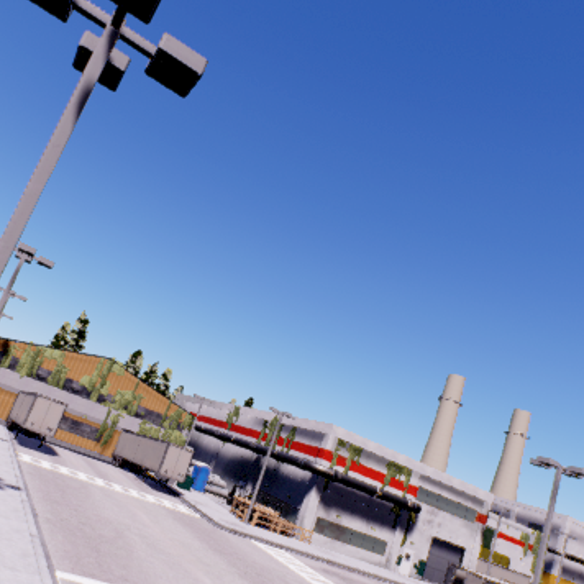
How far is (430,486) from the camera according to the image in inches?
2232

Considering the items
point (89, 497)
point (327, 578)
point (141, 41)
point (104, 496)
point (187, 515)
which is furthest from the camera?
point (187, 515)

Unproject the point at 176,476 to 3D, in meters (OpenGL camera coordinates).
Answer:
(-10.28, -16.29, -44.21)

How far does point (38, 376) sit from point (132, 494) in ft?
76.1

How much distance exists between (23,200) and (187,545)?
1037 inches

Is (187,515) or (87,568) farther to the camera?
(187,515)

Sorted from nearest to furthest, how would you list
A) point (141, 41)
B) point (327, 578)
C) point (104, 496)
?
1. point (141, 41)
2. point (104, 496)
3. point (327, 578)

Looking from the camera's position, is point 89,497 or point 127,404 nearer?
point 89,497

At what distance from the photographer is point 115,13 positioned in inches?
251

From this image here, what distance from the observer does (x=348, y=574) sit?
39.9 meters

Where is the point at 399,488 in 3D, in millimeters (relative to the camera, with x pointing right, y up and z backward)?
(10517, -20145, -54515)

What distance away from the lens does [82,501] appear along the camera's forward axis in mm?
27606

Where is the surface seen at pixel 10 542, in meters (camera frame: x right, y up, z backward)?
(-9.24, -8.25, -15.69)

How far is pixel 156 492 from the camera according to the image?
42.5 metres

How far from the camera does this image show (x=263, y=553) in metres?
34.2

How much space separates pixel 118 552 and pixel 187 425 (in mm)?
40971

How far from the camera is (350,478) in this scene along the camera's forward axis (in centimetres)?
5002

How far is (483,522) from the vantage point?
5981cm

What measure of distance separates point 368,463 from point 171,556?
3238cm

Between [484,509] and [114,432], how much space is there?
137 ft

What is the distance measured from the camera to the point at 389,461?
178ft

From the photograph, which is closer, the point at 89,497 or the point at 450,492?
the point at 89,497

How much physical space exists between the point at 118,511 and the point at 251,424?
35446 mm
